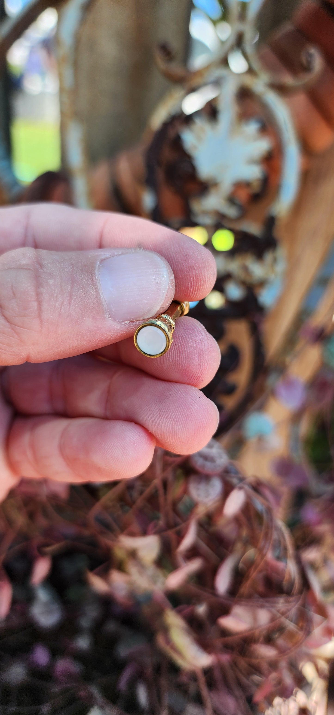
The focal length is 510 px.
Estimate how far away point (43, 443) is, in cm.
15.0
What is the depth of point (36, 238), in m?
0.154
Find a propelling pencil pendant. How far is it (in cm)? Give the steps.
Position in the image: (159, 331)
Endpoints: (141, 352), (184, 301)
Apparent size = sqrt((184 - 141)^2 + (352 - 301)^2) = 67 px
Real size: about 1.5 cm
Distance = focal length * real size / apparent size = 510 * 1.5 / 67 = 11.4 cm
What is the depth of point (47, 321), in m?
0.115
